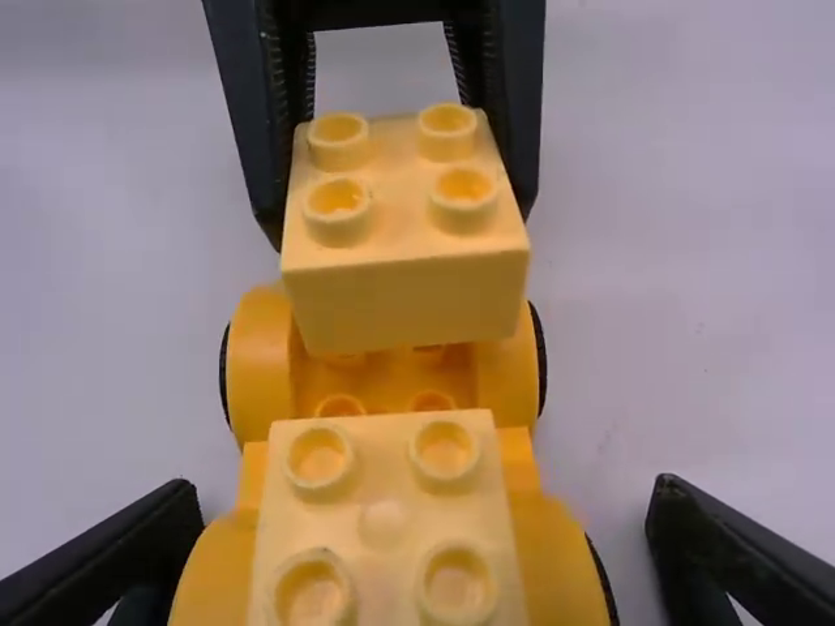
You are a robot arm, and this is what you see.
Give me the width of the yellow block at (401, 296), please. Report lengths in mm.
~32 mm
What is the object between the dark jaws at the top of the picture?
It is a pale yellow toy building block with four round studs on top.
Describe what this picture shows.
Dark gripper jaws at the top hold a light yellow toy brick above an orange-yellow toy vehicle base with wheels, which has another light yellow brick on its near end, all on a plain pale surface, with dark gripper fingers also showing at the lower corners.
